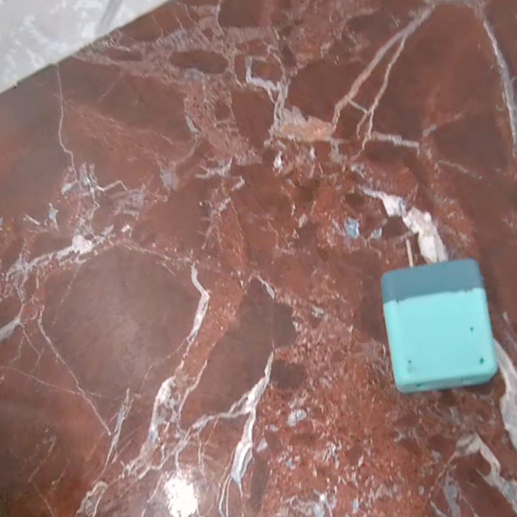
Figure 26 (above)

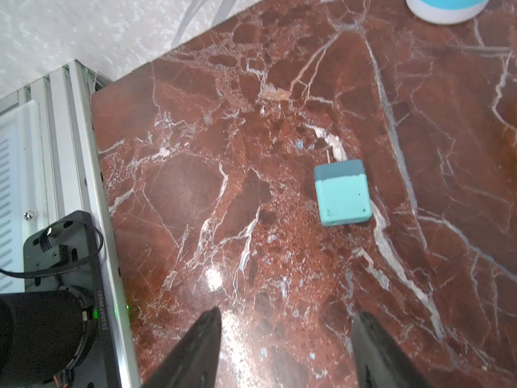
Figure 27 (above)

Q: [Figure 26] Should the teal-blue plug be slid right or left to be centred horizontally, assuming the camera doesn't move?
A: left
